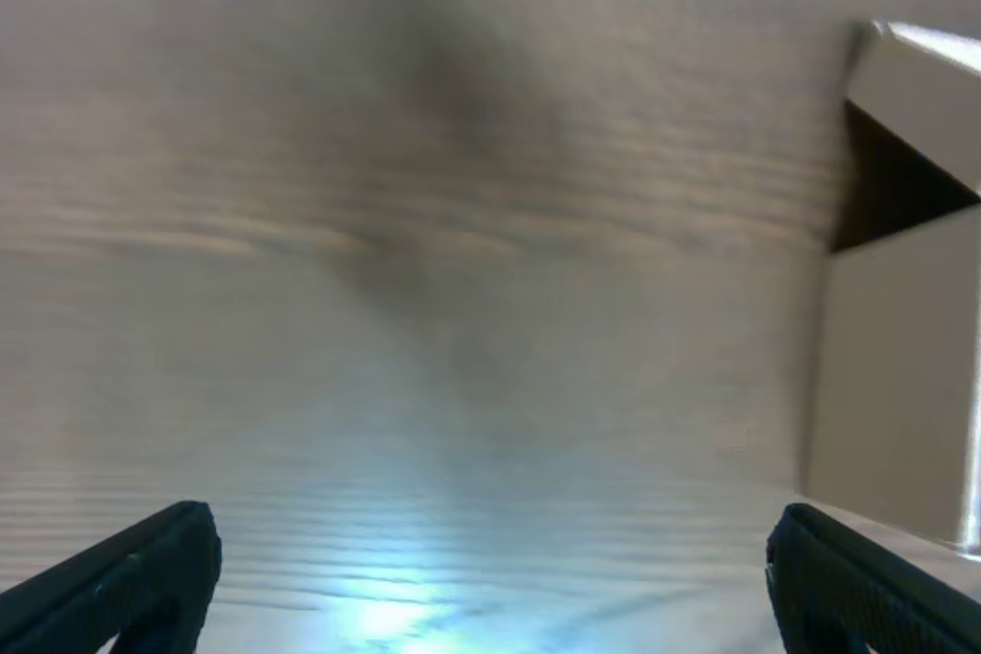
> How far does the box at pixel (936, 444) sit from the gripper fingertips?
[1] 34.0 cm [2] 22.7 cm [3] 75.9 cm [4] 50.8 cm
[2]
